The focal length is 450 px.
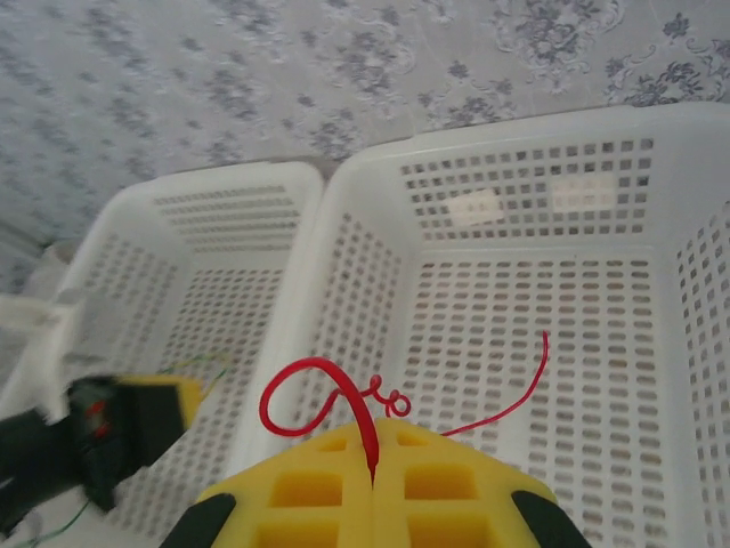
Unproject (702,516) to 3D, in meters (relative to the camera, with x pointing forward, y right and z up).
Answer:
(0.242, 0.184, -0.133)

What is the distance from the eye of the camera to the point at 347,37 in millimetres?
278

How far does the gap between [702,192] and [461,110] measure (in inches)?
6.30

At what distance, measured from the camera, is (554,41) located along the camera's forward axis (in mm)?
253

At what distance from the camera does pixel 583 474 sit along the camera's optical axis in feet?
0.896

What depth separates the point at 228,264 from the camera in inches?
19.11

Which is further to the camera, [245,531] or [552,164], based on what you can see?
[552,164]

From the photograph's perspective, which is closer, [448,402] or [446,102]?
[446,102]

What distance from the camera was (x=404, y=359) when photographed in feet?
1.165

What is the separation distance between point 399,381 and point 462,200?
14.8cm

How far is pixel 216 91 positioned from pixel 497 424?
1.059 feet

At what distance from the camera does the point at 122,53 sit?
0.326 m

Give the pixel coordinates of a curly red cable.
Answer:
(314, 394)

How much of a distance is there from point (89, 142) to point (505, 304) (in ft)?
1.390

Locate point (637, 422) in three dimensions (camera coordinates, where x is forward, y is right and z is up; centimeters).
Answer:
(27.3, 16.8, -9.2)

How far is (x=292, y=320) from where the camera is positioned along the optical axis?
290 millimetres

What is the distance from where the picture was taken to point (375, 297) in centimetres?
35.2

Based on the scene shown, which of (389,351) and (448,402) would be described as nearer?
(448,402)
